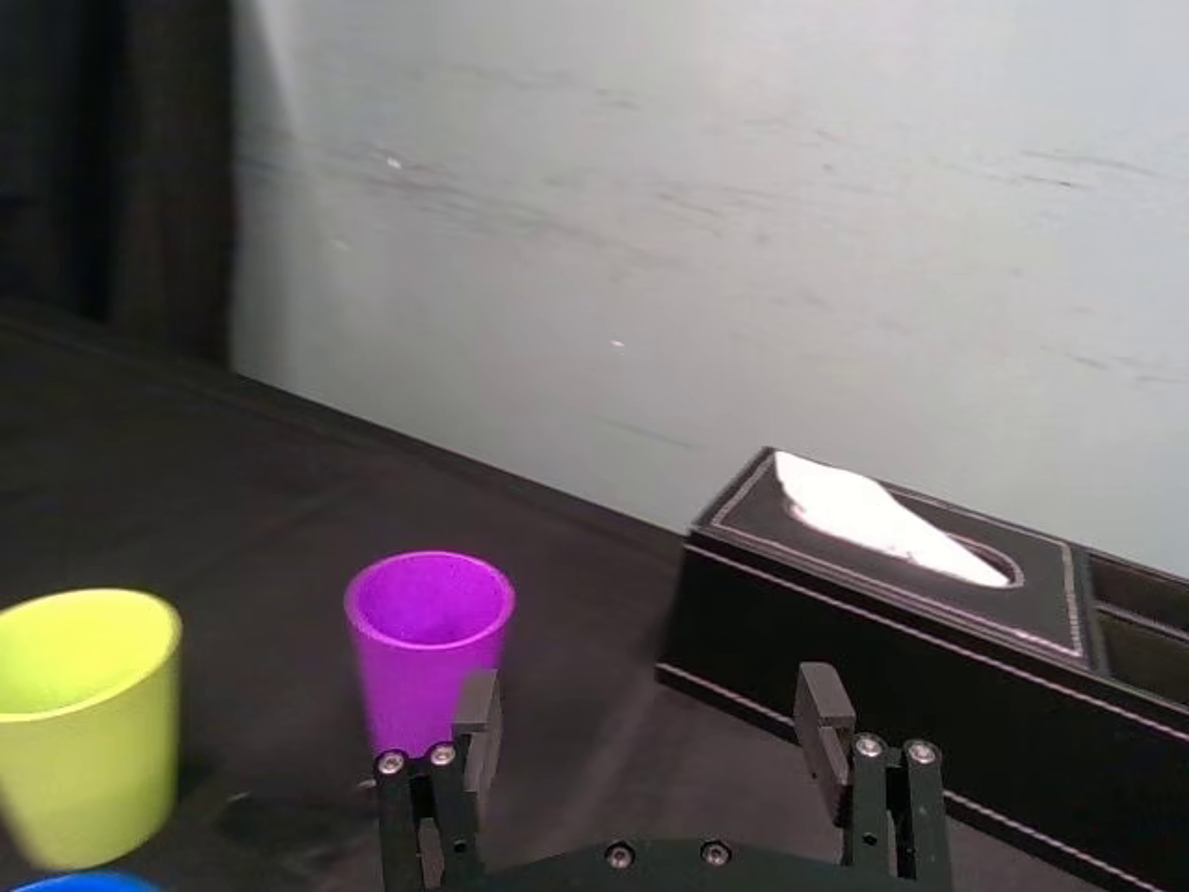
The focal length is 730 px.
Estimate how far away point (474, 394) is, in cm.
90.0
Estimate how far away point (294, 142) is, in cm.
90.6
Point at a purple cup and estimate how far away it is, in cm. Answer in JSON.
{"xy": [428, 612], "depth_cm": 32.8}
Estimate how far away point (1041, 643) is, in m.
0.297
